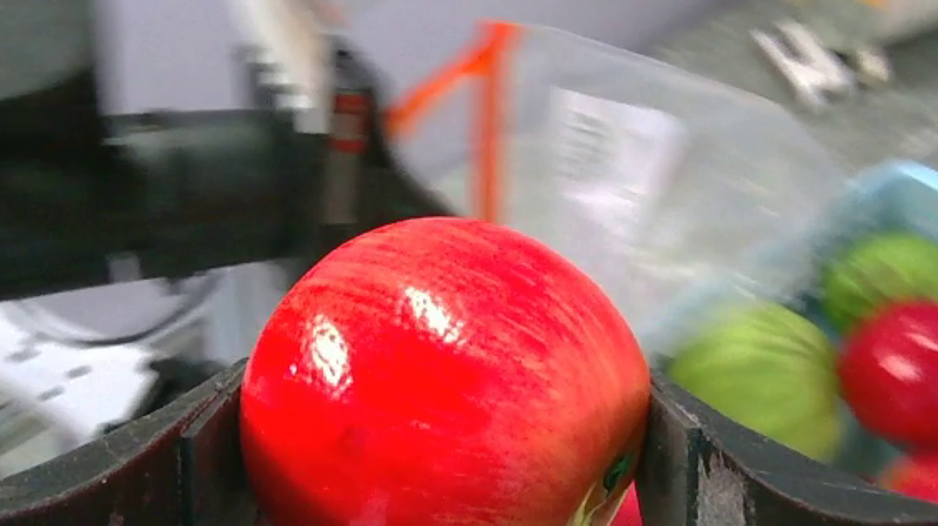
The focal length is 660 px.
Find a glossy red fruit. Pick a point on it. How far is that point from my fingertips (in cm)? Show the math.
Where the fingertips would meet: at (468, 372), depth ≈ 14.9 cm
Glossy red fruit: at (445, 403), depth ≈ 10.0 cm
Forward = object depth - fingertip depth = 10.0 - 14.9 = -4.9 cm
Right of the fingertips ≈ -0.2 cm
Down from the fingertips ≈ -0.1 cm
Straight-line distance = √(forward² + right² + down²) = √((-4.9)² + (-0.2)² + (-0.1)²) = 4.9 cm
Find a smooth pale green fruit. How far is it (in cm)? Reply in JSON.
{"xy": [893, 268], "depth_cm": 35.6}
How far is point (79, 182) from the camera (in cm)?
19.3
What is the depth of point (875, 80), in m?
0.524
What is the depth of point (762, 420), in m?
0.321
